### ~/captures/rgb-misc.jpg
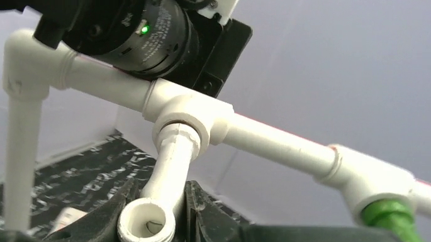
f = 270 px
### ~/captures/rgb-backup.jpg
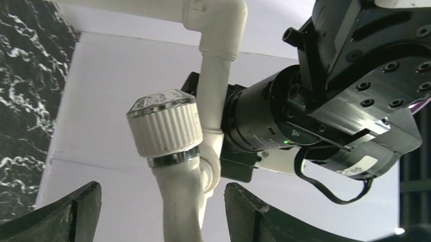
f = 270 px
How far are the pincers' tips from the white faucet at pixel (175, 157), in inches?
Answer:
0.8 inches
